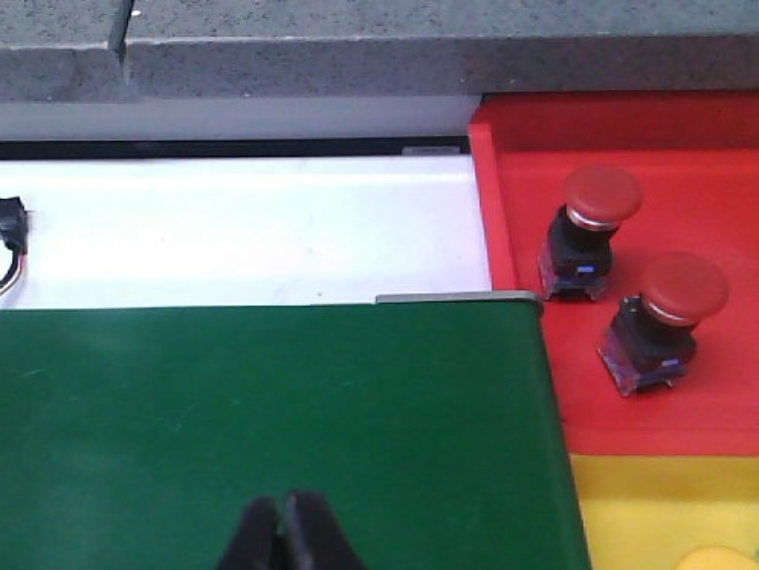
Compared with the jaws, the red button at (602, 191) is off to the right.
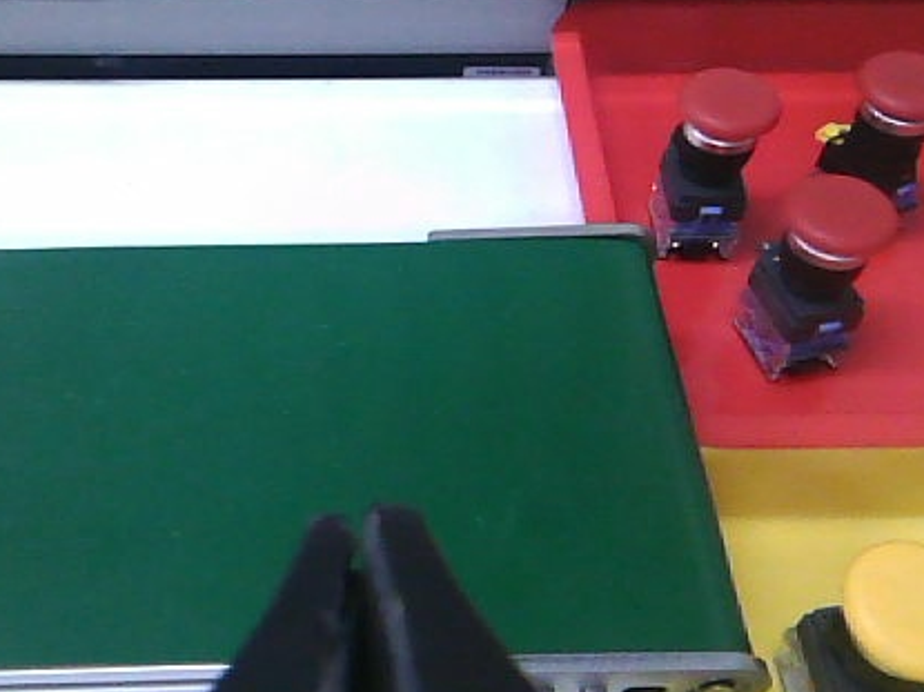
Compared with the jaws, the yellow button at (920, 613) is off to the right.
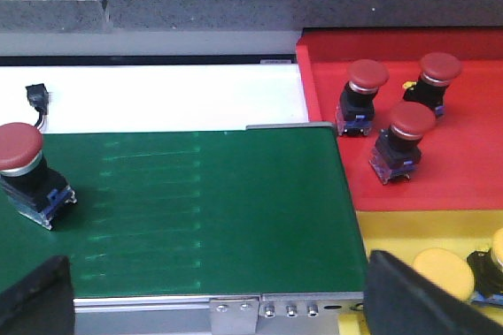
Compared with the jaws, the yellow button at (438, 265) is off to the right.
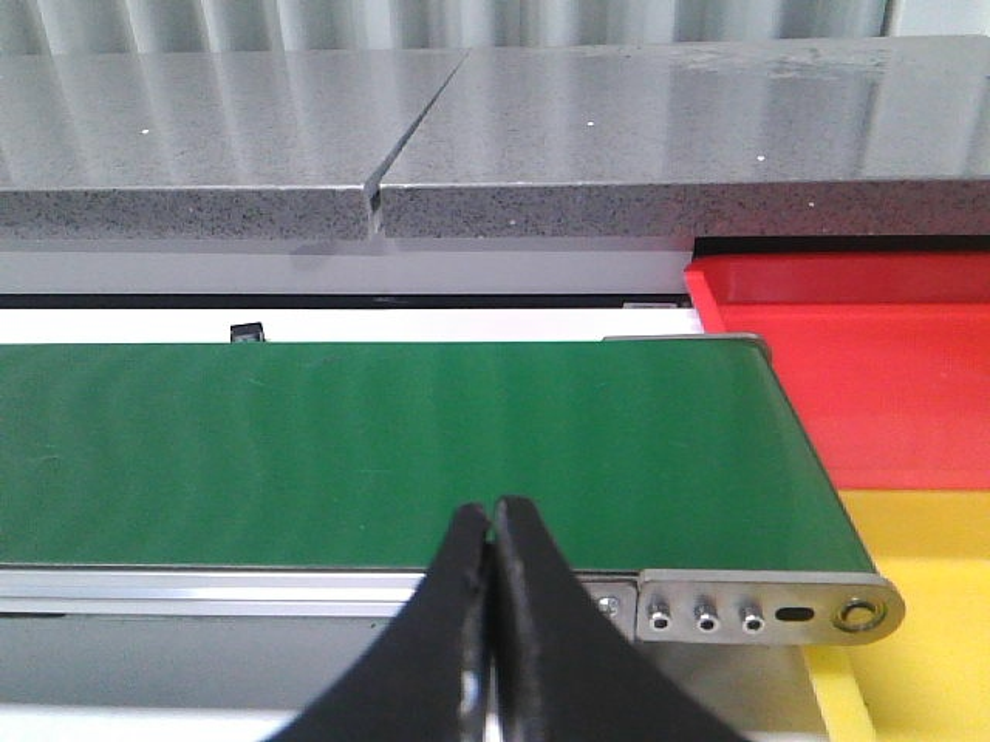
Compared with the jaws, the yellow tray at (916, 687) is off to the right.
